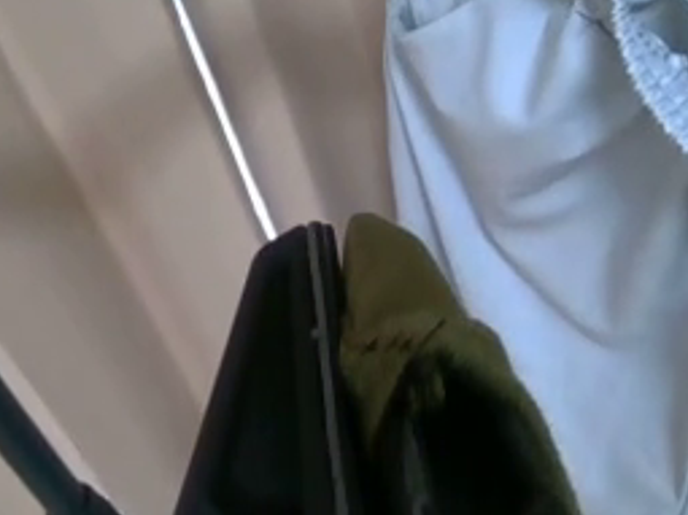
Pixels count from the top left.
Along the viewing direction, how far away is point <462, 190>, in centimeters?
51.2
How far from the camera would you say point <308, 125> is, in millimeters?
601
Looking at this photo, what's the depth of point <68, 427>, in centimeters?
72.3
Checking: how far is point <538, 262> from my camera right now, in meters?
0.519
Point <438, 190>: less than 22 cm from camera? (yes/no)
no
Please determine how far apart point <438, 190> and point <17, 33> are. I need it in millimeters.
283
